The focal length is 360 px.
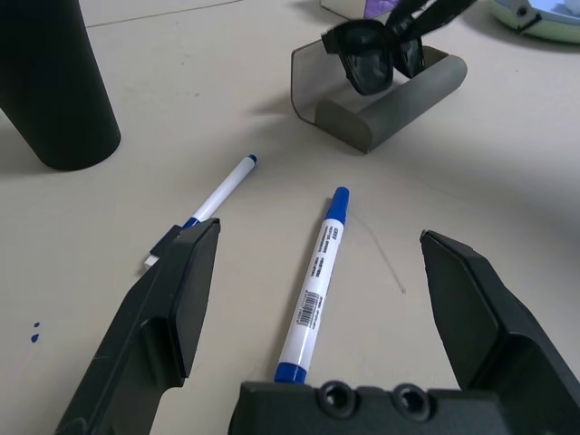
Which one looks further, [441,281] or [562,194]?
[562,194]

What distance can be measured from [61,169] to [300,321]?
22.1cm

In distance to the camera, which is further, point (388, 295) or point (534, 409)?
point (388, 295)

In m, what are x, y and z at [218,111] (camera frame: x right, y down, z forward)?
(-0.065, -0.101, 0.328)

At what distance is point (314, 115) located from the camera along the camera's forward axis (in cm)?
30.8

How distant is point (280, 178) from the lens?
0.899ft

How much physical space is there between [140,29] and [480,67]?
402 millimetres

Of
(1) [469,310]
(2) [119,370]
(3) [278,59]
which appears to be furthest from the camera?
(3) [278,59]

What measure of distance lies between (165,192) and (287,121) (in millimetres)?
126

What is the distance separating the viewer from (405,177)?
0.913 ft

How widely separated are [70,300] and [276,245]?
0.13 meters

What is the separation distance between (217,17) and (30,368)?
437 mm

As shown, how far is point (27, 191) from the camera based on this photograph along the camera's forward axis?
0.27 meters

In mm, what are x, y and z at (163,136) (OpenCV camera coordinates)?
(-108, -72, 305)

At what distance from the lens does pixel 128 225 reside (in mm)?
246

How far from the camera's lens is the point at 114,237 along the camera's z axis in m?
0.24

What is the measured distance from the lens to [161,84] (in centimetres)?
35.6

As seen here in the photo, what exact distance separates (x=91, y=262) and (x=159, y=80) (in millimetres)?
217

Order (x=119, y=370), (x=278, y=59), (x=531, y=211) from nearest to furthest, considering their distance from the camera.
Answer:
(x=119, y=370)
(x=531, y=211)
(x=278, y=59)

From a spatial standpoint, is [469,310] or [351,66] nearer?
[469,310]

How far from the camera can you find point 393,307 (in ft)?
0.67

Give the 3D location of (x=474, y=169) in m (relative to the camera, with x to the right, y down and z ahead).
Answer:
(0.147, -0.040, 0.282)

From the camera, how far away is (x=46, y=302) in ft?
0.69
